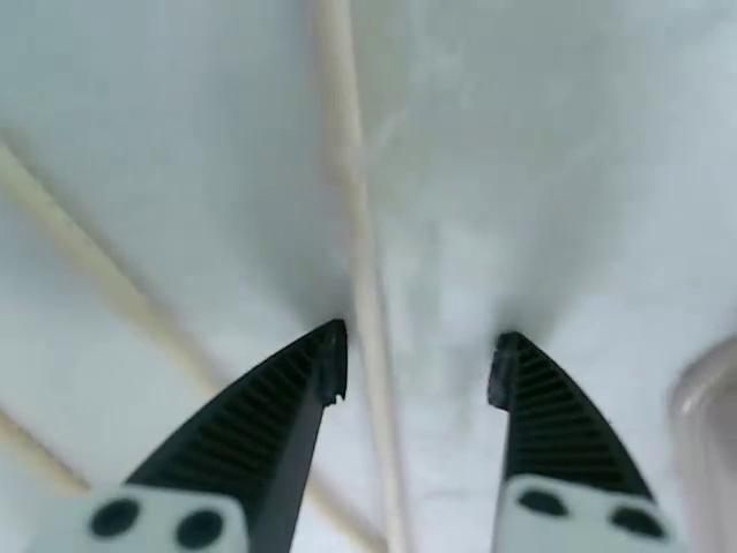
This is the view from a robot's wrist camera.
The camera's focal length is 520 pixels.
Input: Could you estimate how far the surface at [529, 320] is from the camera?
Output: 0.129 m
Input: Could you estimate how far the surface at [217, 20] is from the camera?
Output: 0.094 m
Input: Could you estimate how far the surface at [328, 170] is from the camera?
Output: 0.110 m
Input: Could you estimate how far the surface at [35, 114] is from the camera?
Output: 0.107 m
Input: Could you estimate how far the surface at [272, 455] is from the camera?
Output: 0.093 m
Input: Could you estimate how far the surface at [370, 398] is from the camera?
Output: 0.145 m
